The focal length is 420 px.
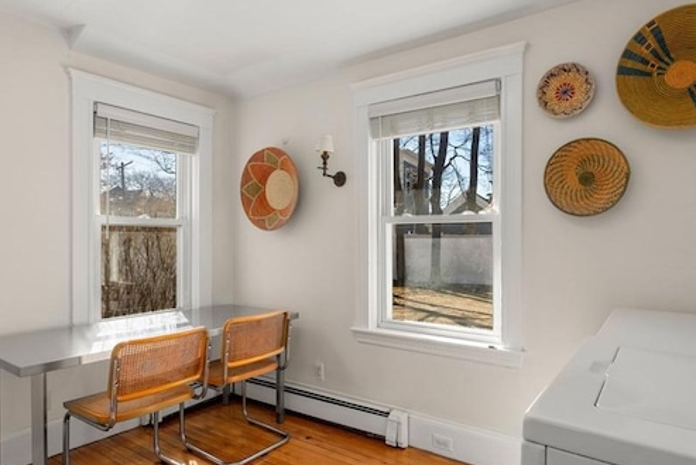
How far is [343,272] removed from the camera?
2.78 meters

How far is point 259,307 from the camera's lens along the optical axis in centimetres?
327

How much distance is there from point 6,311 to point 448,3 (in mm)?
2747

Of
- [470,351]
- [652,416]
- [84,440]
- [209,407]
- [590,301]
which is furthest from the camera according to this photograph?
[209,407]

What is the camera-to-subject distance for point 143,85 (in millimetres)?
2915

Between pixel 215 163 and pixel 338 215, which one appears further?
pixel 215 163

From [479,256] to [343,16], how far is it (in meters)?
1.47

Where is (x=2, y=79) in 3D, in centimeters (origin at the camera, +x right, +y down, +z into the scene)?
(-178, -79, 234)

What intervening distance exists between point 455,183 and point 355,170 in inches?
26.3

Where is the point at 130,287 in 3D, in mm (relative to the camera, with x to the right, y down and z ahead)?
(-1429, 366, 2931)

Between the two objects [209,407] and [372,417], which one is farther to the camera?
[209,407]

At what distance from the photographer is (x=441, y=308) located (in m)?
2.46

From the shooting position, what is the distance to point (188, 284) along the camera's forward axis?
3.25m

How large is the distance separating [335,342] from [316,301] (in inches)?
12.1

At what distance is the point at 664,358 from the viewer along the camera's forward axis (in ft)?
3.07

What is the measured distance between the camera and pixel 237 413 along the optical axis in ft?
9.89

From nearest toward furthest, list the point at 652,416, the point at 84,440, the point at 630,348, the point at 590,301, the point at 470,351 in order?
1. the point at 652,416
2. the point at 630,348
3. the point at 590,301
4. the point at 470,351
5. the point at 84,440

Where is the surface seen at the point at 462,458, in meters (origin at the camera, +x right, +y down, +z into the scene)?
(0.62, 1.21, 2.20)

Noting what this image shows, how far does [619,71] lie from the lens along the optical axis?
175 centimetres

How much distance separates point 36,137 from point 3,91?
26 centimetres

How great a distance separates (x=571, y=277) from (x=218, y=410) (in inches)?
99.3

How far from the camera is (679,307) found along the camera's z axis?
1.63 meters

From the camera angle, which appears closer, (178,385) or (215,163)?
(178,385)
